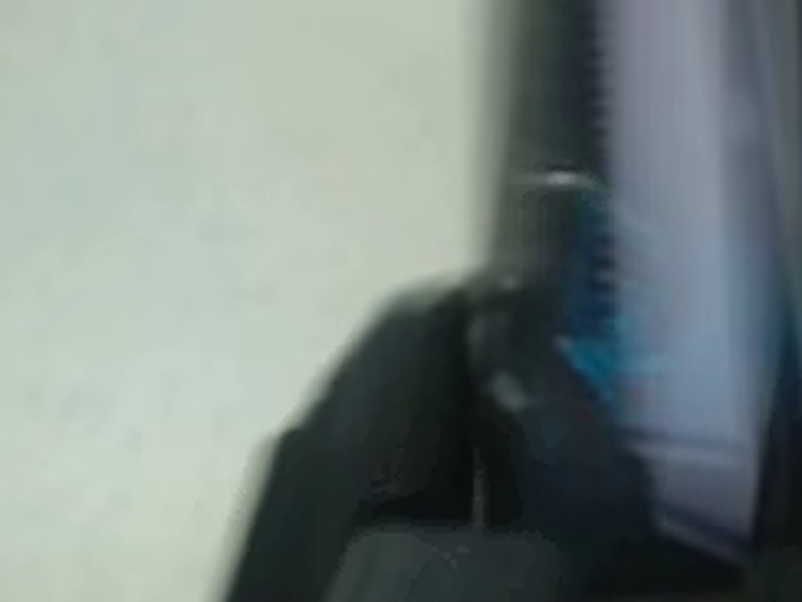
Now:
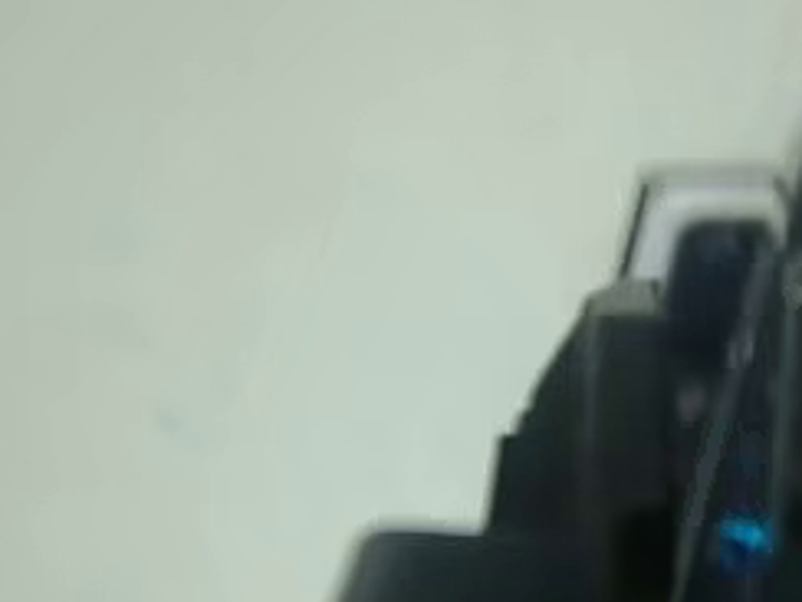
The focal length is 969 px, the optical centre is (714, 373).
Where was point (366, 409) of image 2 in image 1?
[129, 100]
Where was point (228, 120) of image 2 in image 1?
out of view
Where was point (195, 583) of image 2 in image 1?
out of view
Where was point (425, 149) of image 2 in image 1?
out of view
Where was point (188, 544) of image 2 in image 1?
out of view
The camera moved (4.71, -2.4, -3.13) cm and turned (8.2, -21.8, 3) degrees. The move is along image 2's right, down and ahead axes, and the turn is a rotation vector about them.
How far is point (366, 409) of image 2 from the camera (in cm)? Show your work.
Same point in image 1: (129, 100)
Lens distortion: small
Without the rotation = (129, 100) rotated by (-8.2, 21.8, -3) degrees = (556, 289)
Parallax in x = 556 - 366 = 190 px
Pixels from centre = 556 - 714 = -158 px
Depth = (focal length · move right - pixels from centre · move ahead) / parallax = (969 · 4.71 - (-158) · (-3.13)) / 190 = (4563.99 - 494.54) / 190 = 4069.45 / 190 = 21.4 cm
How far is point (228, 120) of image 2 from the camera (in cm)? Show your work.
Same point in image 1: out of view, so can't triangulate
Estimated depth ≈ 27.5 cm
